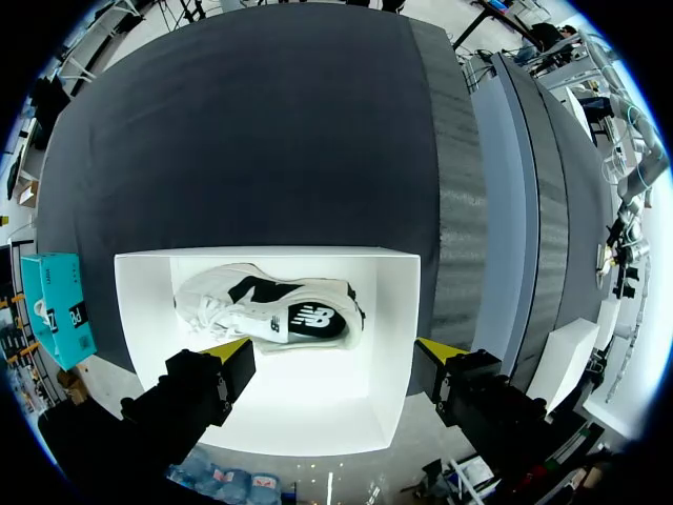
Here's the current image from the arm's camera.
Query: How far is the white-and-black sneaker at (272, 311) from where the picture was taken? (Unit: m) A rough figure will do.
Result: Approximately 0.26 metres.
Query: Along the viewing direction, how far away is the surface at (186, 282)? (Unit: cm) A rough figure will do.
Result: I'd say 29 centimetres.
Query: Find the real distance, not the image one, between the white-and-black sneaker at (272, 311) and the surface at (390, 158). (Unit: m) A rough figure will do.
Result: Just about 0.30 metres.
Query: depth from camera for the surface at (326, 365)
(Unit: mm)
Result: Its depth is about 365 millimetres.
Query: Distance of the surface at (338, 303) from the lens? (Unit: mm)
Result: 278 millimetres or so.
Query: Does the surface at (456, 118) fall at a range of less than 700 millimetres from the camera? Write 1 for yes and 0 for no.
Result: 1
